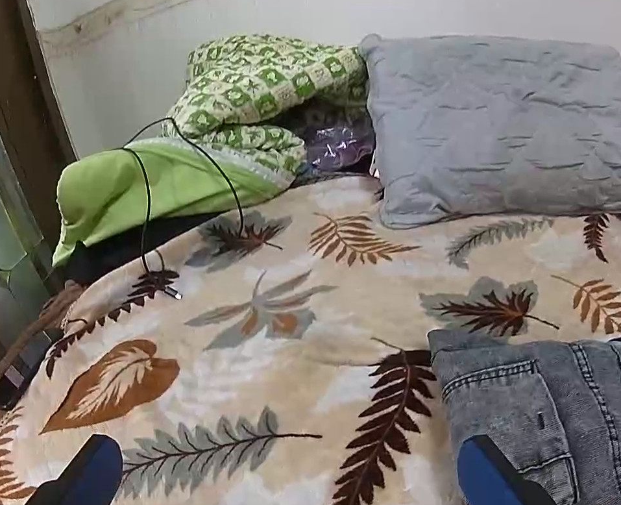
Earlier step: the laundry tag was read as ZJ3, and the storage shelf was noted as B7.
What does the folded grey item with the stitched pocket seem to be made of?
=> It seems to be made of denim.
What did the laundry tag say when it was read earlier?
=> The laundry tag said ZJ3.
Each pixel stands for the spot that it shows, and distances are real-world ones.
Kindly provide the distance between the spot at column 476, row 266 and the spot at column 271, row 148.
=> 408 millimetres
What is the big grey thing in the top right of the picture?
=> It is a pillow.
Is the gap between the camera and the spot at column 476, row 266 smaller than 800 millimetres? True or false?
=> True
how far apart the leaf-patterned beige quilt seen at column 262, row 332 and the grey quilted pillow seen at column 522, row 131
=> 499 millimetres
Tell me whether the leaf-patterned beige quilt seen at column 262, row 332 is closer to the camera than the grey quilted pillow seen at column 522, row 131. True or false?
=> True
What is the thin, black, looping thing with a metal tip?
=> A cable
